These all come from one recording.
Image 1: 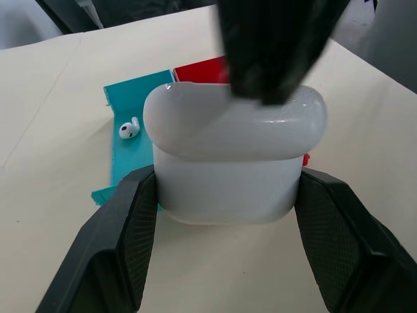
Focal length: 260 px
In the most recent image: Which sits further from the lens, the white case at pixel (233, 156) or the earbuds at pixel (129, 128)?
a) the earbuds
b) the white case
a) the earbuds
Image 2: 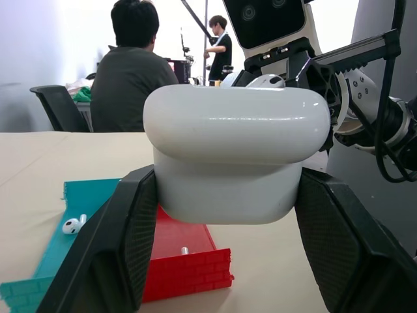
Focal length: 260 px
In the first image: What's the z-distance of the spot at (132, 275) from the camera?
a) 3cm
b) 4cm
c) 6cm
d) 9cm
c) 6cm
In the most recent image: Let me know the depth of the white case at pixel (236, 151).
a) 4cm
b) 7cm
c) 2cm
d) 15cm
b) 7cm
